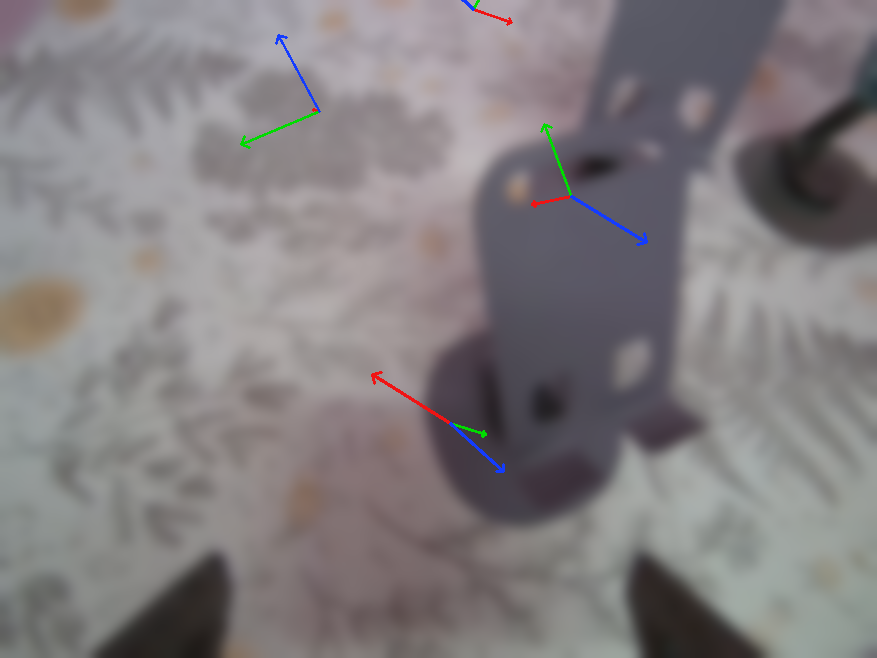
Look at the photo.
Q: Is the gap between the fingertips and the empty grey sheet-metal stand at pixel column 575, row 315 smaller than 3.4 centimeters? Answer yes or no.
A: No
